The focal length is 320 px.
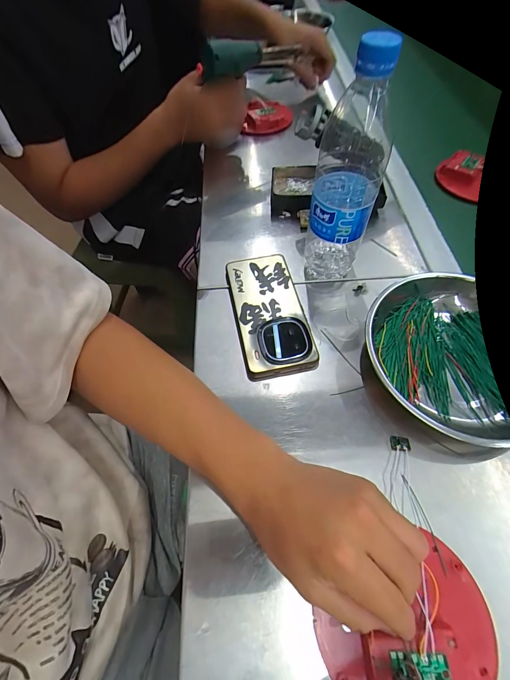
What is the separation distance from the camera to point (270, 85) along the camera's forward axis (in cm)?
76.5

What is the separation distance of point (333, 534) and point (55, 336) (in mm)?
249

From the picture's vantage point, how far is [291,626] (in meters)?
0.464

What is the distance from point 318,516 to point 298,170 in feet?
1.583

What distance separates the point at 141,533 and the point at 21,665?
0.126 m

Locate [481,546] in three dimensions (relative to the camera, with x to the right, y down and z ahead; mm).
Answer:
(183, 167, 257)

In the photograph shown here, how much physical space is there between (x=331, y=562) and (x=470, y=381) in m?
0.244

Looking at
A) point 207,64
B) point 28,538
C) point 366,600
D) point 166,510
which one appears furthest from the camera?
point 207,64

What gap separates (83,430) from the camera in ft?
1.162

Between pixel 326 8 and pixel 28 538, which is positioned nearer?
pixel 28 538

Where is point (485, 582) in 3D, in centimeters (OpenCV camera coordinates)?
(17.8, 18.7, 24.5)

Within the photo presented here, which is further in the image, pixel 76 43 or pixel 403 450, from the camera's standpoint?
pixel 76 43

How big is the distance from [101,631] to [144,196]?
714 mm

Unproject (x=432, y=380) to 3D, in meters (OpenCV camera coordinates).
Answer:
(0.182, 0.042, 0.325)

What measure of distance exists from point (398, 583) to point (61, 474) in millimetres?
286

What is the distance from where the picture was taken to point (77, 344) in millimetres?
282

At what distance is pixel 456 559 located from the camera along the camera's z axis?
0.806 ft

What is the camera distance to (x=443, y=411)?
315 millimetres

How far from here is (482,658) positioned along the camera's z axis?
0.217 metres

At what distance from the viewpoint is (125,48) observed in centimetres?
62.1

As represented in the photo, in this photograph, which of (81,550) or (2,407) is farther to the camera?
(81,550)

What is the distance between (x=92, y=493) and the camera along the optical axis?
1.022 feet

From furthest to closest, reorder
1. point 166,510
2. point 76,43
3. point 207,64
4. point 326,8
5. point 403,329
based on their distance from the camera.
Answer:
1. point 326,8
2. point 76,43
3. point 207,64
4. point 166,510
5. point 403,329
